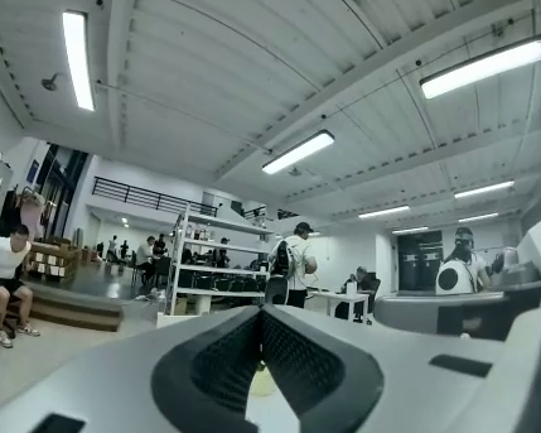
- How far apart, point to point, are point x=143, y=129 and point x=281, y=131?
(1) 94 centimetres
(2) 207 centimetres
(3) 43 centimetres
(4) 454 centimetres
- 2
- Distance from camera to point x=194, y=99: does it exceed 430 centimetres?
(1) No
(2) Yes
- 1
- Range to point x=203, y=145?
(1) 1454 centimetres
(2) 279 centimetres
(3) 839 centimetres
(4) 484 centimetres
- 2
- Point x=349, y=48 is less than 280 centimetres from camera, true?
(1) Yes
(2) No
- 1
